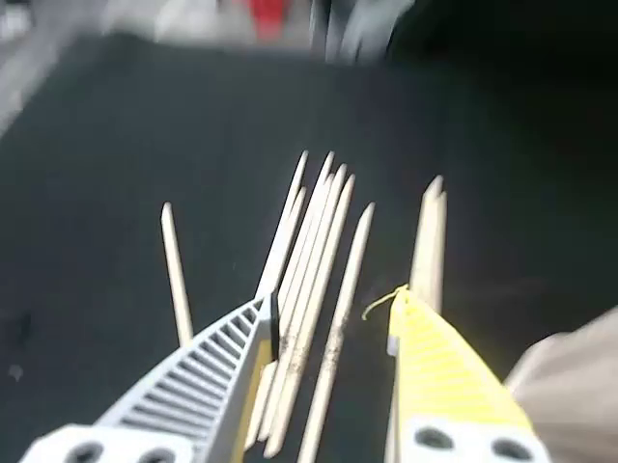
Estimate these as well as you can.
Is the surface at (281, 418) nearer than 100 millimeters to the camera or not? no
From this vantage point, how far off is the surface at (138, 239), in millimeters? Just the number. 334
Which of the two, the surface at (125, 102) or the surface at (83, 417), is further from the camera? surface at (125, 102)
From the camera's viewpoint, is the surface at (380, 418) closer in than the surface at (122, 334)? yes
